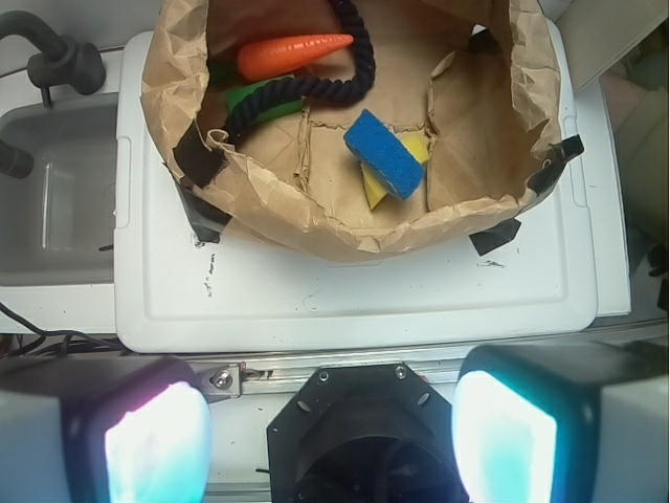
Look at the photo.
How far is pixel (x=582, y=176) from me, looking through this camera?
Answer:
It's 28.8 cm away.
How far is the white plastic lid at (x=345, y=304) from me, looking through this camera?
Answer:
It's 28.2 cm away.
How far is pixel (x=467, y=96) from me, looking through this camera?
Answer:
It's 28.6 cm away.
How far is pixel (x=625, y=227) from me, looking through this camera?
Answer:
It's 28.3 cm away.
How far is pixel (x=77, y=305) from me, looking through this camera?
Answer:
It's 29.4 cm away.
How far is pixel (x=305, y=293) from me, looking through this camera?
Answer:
It's 28.3 cm away.
